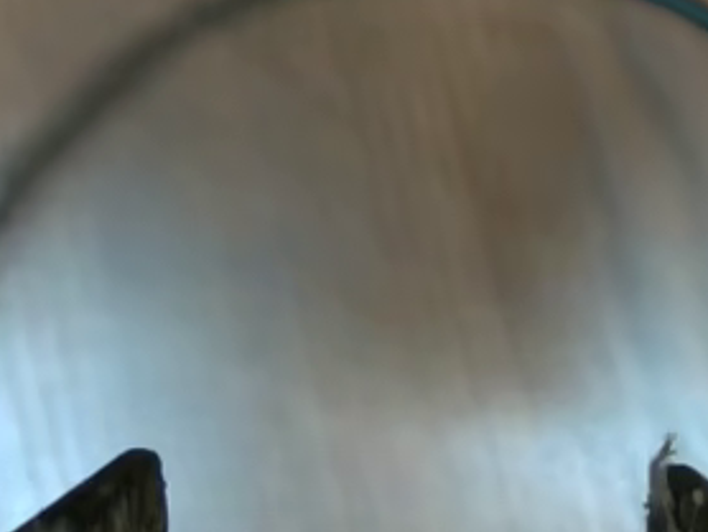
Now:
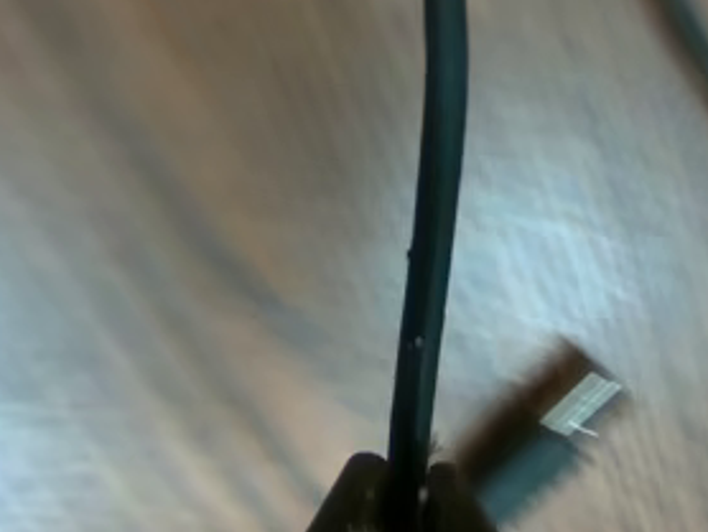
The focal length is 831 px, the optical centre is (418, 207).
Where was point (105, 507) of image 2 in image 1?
out of view
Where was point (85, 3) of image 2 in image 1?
[673, 333]
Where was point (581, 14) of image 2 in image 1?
out of view
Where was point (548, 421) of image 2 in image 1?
out of view
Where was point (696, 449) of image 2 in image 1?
out of view
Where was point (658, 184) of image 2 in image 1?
out of view
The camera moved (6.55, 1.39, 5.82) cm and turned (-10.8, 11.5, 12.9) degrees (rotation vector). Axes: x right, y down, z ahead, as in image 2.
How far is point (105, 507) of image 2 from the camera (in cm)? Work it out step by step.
Same point in image 1: out of view, so can't triangulate
Depth ≈ 13.7 cm
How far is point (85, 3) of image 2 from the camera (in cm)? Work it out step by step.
Same point in image 1: (673, 333)
Lens distortion: small
Corrected for the turn = (673, 333) rotated by (10.8, -11.5, -12.9) degrees = (502, 135)
Disparity in x = 502 − 85 = 417 px
Pixels from centre = 502 − 418 = 84 px
Depth = (focal length × move right − pixels from centre × move ahead) / disparity = (831 × 6.55 − 84 × 5.82) / 417 = (5443.05 − 488.88) / 417 = 4954.17 / 417 = 11.9 cm
